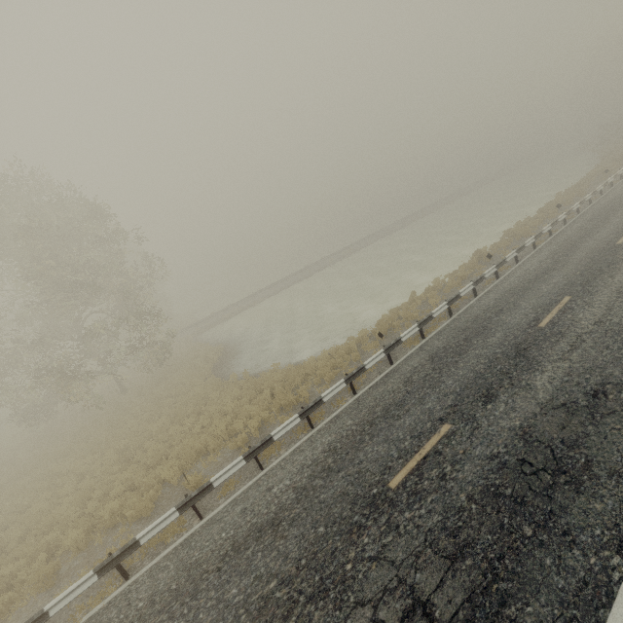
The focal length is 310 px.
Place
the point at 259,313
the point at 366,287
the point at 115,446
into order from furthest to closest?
1. the point at 259,313
2. the point at 366,287
3. the point at 115,446

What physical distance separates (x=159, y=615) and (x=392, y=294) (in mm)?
19850

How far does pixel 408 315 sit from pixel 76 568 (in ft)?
49.0

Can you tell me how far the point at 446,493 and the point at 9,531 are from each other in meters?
16.1

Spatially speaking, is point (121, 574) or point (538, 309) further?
point (538, 309)

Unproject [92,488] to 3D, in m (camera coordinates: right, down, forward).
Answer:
(-9.01, 7.28, 12.84)

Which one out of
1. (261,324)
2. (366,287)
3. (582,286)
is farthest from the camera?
(261,324)

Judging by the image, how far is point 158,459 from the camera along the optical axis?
41.8 feet

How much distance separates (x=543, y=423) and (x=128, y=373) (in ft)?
110

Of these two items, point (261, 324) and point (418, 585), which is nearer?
point (418, 585)

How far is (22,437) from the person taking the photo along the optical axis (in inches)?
925

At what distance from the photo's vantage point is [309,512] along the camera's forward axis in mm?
7180

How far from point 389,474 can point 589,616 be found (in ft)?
12.0

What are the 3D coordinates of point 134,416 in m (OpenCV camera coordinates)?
(-10.23, 6.06, 18.03)

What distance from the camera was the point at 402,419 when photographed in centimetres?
879

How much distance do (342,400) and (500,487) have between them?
19.1 ft

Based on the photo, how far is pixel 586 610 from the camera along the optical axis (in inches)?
163

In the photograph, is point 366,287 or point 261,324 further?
point 261,324

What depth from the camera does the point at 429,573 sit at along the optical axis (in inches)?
203

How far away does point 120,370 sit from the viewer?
3284cm
